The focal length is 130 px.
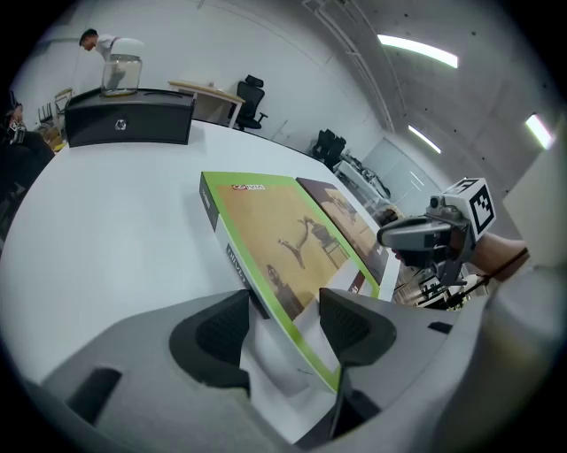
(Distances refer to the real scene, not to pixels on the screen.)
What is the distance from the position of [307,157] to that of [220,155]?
1.504 ft

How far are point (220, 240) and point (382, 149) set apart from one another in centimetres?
616.7

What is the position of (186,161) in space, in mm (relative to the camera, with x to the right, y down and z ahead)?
(-151, -100, 172)

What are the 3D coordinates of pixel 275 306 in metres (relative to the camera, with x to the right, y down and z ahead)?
(-0.005, 0.057, 0.084)

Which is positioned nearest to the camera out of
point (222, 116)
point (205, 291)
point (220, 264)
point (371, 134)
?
point (205, 291)

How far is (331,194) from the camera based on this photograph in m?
0.294

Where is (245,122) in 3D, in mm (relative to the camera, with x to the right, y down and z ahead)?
(-605, -1676, 1828)

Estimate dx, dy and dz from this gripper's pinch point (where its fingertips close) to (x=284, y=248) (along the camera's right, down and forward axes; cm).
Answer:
(-0.6, -3.3, 0.4)

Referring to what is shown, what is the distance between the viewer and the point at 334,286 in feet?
0.381

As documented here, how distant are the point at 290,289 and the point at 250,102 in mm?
2900

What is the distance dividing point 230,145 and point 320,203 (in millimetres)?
244

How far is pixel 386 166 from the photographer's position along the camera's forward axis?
395.7cm

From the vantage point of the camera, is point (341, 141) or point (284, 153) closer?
point (284, 153)

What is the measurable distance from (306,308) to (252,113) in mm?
2950

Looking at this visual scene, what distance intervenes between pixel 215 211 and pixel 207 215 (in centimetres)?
4.3

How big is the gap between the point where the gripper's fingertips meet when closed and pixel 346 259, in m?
0.072

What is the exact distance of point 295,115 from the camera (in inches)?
103.60

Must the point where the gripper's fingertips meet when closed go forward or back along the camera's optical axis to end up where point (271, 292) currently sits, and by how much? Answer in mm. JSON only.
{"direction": "back", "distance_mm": 20}

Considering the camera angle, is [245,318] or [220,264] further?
[220,264]

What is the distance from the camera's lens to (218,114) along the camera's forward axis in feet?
6.564

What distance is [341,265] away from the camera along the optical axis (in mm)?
132

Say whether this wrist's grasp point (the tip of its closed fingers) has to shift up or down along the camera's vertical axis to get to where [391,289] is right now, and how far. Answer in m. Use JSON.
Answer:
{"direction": "down", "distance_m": 0.105}

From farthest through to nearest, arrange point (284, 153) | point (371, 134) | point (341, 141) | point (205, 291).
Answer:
1. point (371, 134)
2. point (341, 141)
3. point (284, 153)
4. point (205, 291)

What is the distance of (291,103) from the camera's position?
2358mm

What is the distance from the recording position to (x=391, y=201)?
12.941 feet

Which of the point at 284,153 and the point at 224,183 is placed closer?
the point at 224,183

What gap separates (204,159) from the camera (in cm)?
19.6
